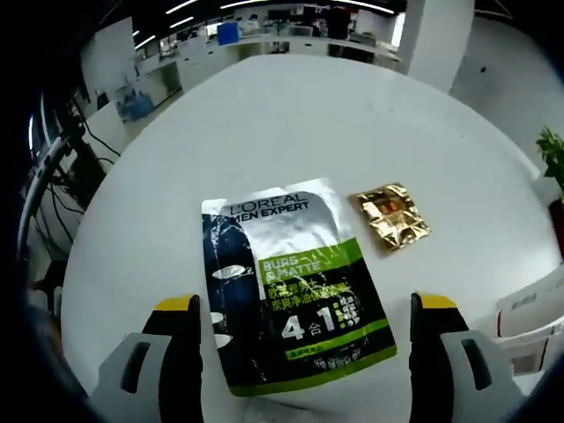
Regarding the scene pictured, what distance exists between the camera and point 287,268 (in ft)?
0.406

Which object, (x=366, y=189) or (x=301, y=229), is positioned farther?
(x=366, y=189)

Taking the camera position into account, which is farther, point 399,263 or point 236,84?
point 236,84

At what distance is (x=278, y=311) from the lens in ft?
0.354

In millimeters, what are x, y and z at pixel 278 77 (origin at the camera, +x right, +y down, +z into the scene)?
(-51, -332, 349)

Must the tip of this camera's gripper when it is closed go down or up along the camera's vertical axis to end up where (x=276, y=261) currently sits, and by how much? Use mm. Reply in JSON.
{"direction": "up", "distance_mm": 20}

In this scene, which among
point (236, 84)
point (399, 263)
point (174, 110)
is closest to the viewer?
point (399, 263)

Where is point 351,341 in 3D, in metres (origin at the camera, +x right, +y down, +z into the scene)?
(0.033, 0.080, 0.098)

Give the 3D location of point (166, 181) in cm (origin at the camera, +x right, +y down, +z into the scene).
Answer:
(-14.8, -3.9, 16.7)

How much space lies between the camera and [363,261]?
0.420ft

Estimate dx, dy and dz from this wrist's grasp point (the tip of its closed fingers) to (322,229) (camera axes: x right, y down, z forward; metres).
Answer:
(0.020, -0.041, 0.018)

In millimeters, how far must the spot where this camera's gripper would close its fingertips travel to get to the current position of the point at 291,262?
20

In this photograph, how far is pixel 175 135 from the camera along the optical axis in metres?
0.217

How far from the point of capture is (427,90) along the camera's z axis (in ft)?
1.533

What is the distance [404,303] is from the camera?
0.112 meters

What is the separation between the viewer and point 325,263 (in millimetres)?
127

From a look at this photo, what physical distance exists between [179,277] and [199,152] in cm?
14.6

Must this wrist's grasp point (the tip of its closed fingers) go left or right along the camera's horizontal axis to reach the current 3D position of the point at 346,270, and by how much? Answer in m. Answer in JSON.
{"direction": "right", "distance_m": 0.035}

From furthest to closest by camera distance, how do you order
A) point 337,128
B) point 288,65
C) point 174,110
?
point 288,65 > point 174,110 > point 337,128

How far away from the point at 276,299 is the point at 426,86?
90.5 centimetres

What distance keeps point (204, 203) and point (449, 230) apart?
24.0cm

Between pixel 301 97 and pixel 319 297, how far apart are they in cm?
30.4

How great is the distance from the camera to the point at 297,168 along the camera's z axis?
17.7 cm

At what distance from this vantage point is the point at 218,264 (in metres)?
0.123

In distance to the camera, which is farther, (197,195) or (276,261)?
(197,195)

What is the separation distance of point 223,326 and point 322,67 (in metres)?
0.628

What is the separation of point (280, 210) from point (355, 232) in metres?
0.062
